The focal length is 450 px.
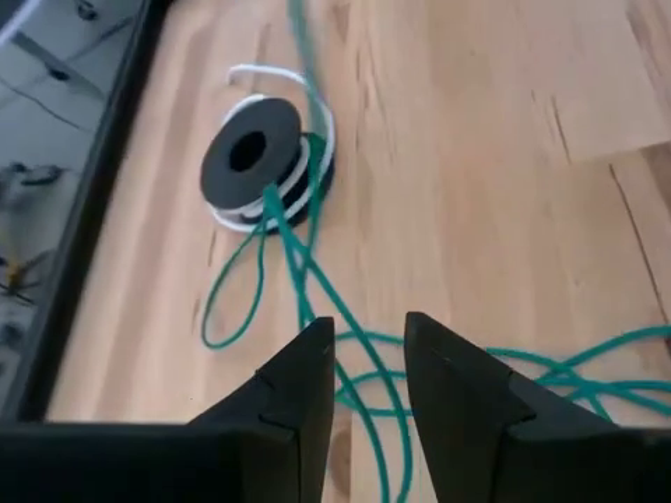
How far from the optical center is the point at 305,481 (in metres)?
0.060

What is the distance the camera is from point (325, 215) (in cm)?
23.9

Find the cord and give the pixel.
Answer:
[365,407]

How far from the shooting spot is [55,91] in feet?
9.213

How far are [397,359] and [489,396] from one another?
0.404ft

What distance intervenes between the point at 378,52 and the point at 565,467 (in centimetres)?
26.4

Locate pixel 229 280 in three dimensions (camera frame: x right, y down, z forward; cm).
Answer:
(-6.0, 1.6, 25.6)

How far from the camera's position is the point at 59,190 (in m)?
2.200

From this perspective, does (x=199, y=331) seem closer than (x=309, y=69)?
Yes

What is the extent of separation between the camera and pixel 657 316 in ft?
0.478

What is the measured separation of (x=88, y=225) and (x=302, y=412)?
1.134ft

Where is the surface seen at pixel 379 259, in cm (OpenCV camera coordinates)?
(2.0, 0.4, 21.0)

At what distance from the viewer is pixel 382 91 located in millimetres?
254

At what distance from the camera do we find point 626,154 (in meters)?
0.171

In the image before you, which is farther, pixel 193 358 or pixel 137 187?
pixel 137 187

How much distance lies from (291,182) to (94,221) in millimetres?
205

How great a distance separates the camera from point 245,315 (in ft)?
0.785

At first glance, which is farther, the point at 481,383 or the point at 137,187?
the point at 137,187
